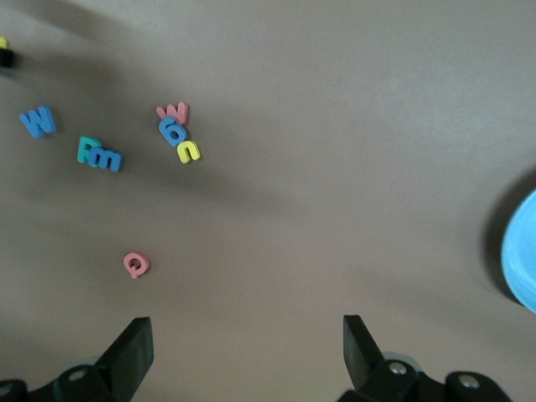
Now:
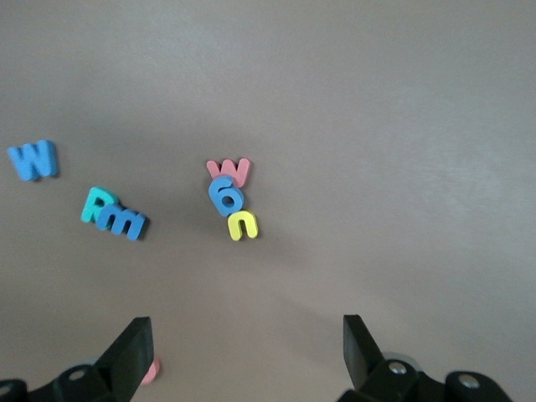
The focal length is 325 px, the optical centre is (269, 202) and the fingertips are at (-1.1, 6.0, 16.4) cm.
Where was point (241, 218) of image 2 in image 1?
[186, 146]
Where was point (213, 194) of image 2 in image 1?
[162, 130]
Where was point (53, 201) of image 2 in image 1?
[56, 150]
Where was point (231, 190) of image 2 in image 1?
[175, 126]
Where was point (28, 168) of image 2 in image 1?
[36, 128]
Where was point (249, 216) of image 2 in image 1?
[192, 144]
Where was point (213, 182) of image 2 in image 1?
[161, 122]
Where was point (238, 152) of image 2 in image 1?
[177, 98]
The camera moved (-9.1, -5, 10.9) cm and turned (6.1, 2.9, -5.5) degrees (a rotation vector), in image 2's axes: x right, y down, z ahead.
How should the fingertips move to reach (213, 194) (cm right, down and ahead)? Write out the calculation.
Match in image 1: (162, 130)
Lens distortion: small
Corrected for the turn = (162, 130) rotated by (-6.1, -2.9, 5.5) degrees = (152, 154)
Disparity in x = 152 - 213 = -61 px
Pixels from centre = 152 - 269 = -117 px
Depth = (focal length * move right - pixels from centre * move ahead) / disparity = (325 * (-9.1) - (-117) * 10.9) / (-61) = (-2957.5 - (-1275.3)) / (-61) = -1682.2 / (-61) = 27.6 cm
Right of the camera = (x - centre x) * depth / focal length = (213 - 269) * 27.6 / 325 = -4.8 cm
Down from the camera = (y - centre y) * depth / focal length = (194 - 202) * 27.6 / 325 = -0.7 cm
Offset = (right, down, depth) - fingertips = (-4.8, -0.7, 27.6) - (-1.1, 6.0, 16.4) = (-3.7, -6.7, 11.2) cm
Between the fingers? no
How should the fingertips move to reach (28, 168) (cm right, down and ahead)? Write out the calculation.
Match in image 1: (36, 128)
Lens distortion: small, but the parallax is too slight for a reliable depth
Depth by eye: about 28.3 cm
Right of the camera: about -21.3 cm
Down from the camera: about -3.0 cm
Offset = (right, down, depth) - fingertips = (-21.3, -3.0, 28.3) - (-1.1, 6.0, 16.4) = (-20.2, -9.0, 11.9) cm
Between the fingers? no
